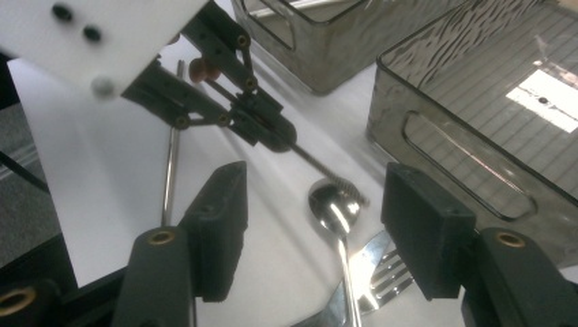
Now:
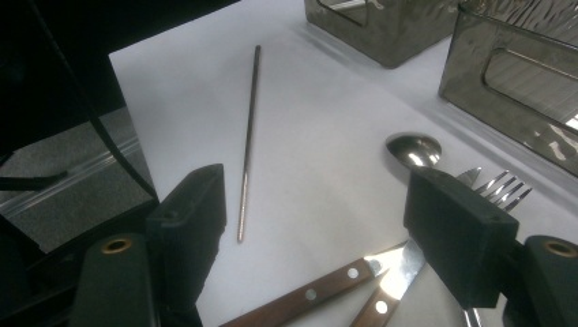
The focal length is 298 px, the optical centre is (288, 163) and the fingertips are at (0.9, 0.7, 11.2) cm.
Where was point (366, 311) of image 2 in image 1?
out of view
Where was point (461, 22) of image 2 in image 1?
[380, 75]
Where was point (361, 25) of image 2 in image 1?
[290, 48]
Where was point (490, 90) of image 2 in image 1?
[409, 143]
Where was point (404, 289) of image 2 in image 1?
out of view
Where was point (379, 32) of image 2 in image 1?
[307, 60]
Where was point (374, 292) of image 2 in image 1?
out of view
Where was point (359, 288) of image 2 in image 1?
out of view
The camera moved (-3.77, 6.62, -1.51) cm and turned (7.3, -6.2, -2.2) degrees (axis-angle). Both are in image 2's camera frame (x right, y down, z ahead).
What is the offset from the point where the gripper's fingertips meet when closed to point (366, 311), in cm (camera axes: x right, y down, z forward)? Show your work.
In image 1: out of view, so can't triangulate
Depth ≈ 15.4 cm
Right of the camera = (x - centre x) × depth / focal length = (366 - 288) × 15.4 / 298 = 4.0 cm
Down from the camera = (y - centre y) × depth / focal length = (311 - 163) × 15.4 / 298 = 7.6 cm
From the fingertips = (right, down, depth) - fingertips = (4.0, 7.6, 15.4) - (0.9, 0.7, 11.2) = (3.1, 6.9, 4.2) cm
Would closing now pinch that exact spot? no
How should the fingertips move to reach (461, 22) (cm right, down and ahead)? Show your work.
In image 1: (380, 75)
Lens distortion: small
Without the rotation = (380, 75) rotated by (-7.3, 6.2, 2.2) degrees = (416, 117)
Disparity in y = 117 - 22 = 95 px
Pixels from centre = 117 - 163 = -46 px
Depth = (focal length × move down - pixels from centre × move ahead) / disparity = (298 × 6.62 - (-46) × (-1.51)) / 95 = (1972.76 - 69.46) / 95 = 1903.3 / 95 = 20.0 cm
Right of the camera ≈ 11.8 cm
Down from the camera ≈ -9.6 cm
From the fingertips = (right, down, depth) - fingertips = (11.8, -9.6, 20.0) - (0.9, 0.7, 11.2) = (10.9, -10.3, 8.8) cm
Would closing now pinch that exact spot? no
